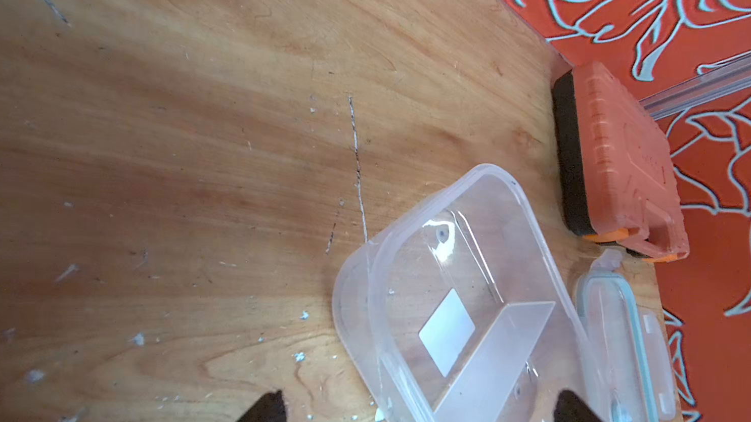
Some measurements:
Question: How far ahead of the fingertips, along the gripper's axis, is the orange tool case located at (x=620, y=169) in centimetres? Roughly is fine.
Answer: It's 29 centimeters.

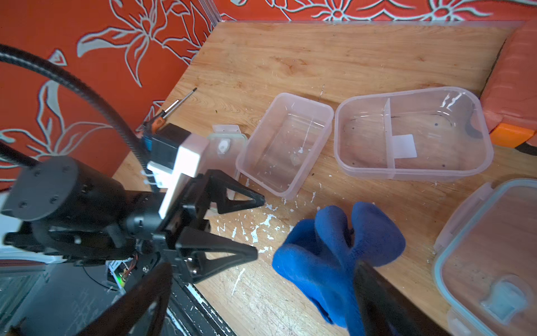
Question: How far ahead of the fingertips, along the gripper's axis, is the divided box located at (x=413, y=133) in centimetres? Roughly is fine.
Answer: It's 28 centimeters.

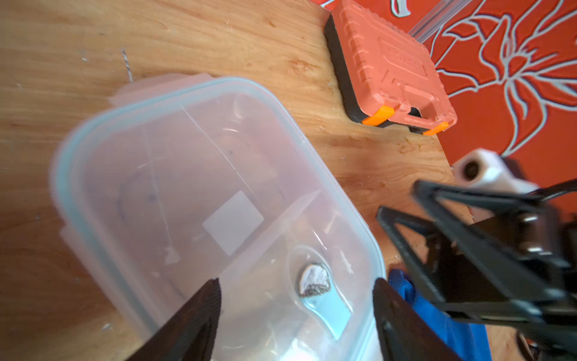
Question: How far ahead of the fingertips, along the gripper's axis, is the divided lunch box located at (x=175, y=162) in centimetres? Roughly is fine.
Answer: It's 10 centimeters.

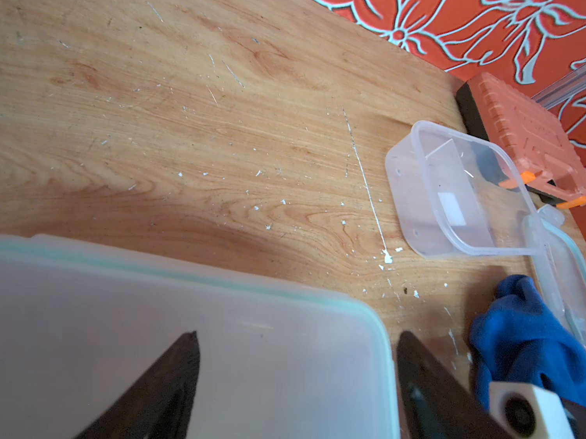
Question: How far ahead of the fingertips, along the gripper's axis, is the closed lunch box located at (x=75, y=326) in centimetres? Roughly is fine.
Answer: It's 3 centimeters.

